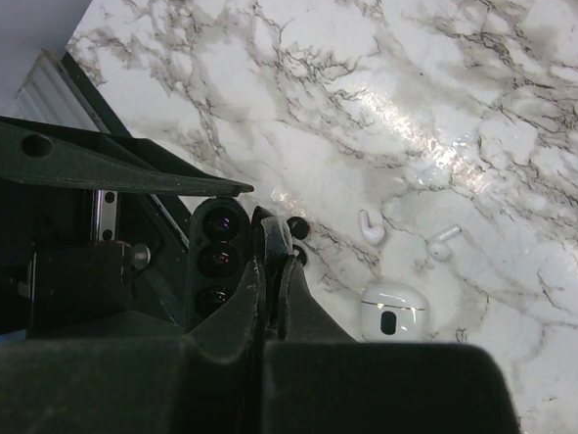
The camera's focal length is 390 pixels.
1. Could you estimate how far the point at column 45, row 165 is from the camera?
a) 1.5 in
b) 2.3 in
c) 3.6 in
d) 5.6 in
d
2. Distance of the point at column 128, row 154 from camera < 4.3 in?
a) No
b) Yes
a
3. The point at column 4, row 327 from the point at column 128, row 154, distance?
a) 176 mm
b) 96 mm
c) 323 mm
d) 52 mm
b
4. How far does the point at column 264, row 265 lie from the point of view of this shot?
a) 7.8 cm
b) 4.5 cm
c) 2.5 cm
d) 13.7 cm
d
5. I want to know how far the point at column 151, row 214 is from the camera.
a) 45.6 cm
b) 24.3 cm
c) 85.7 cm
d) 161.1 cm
a
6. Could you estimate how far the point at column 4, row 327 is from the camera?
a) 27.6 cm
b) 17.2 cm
b
